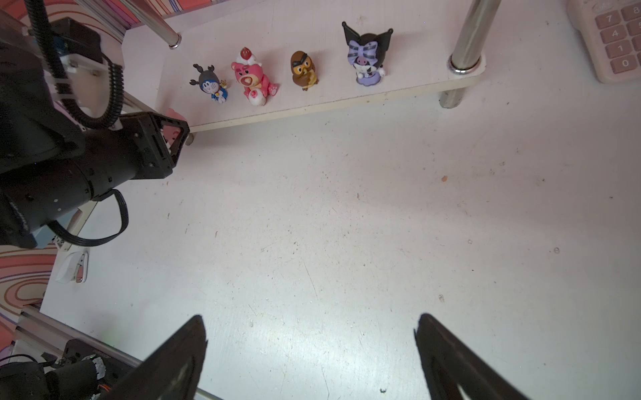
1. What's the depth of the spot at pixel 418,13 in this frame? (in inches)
11.2 inches.
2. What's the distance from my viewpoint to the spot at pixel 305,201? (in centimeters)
35.0 centimeters.
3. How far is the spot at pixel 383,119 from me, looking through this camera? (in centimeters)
33.8 centimeters.
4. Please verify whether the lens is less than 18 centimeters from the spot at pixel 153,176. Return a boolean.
False
